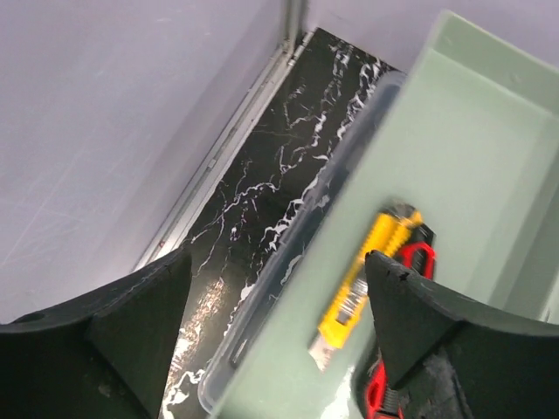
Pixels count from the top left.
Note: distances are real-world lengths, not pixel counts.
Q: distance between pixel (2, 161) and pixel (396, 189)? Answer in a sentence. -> They're about 28.1 cm apart.
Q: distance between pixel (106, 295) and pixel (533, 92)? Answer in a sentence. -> They're about 36.2 cm apart.
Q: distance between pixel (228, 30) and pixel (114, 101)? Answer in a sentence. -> They're about 16.7 cm apart.
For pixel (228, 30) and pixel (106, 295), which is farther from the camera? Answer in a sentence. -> Pixel (228, 30) is further away.
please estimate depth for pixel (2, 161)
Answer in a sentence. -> It's roughly 20.6 cm from the lens.
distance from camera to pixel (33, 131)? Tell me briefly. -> Close to 21.5 cm.
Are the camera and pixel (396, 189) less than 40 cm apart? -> Yes
